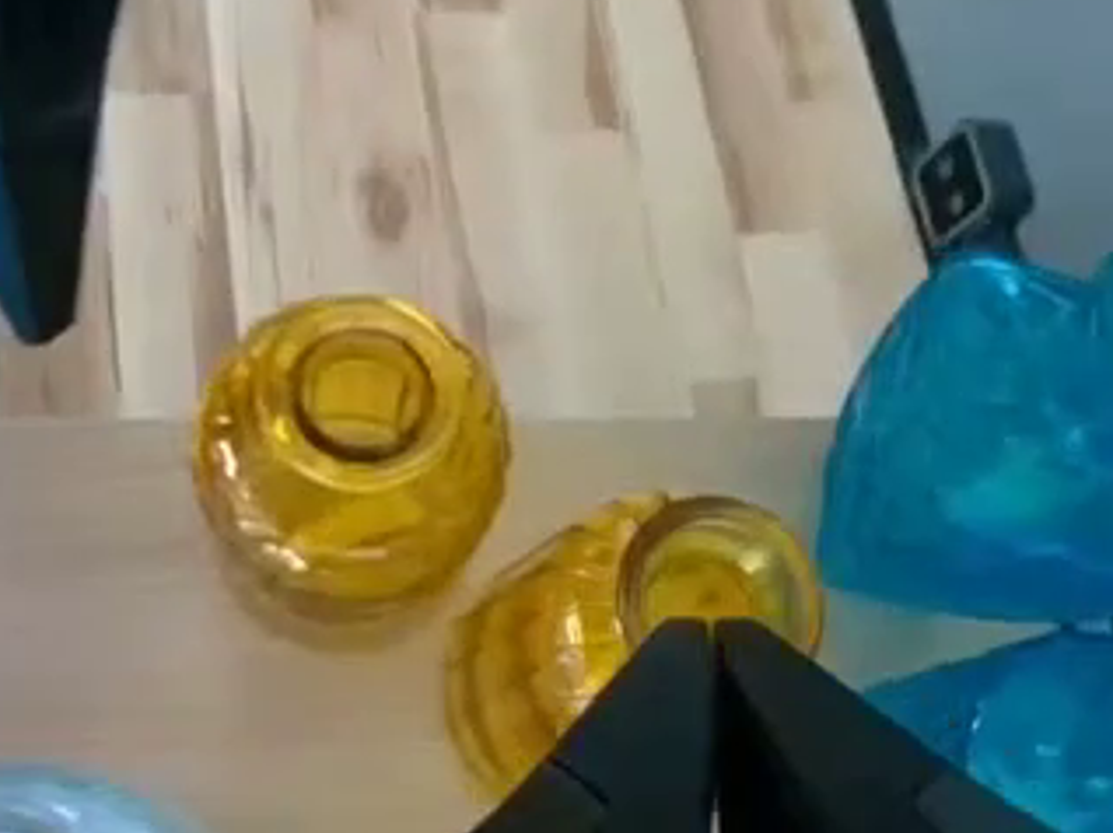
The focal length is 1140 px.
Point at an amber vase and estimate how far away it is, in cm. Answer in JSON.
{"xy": [351, 442], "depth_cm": 19.6}
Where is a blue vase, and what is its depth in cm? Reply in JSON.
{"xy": [1058, 404], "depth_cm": 22.5}
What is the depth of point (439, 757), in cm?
27.3
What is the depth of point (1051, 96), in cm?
183.2
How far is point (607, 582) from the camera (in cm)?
18.4
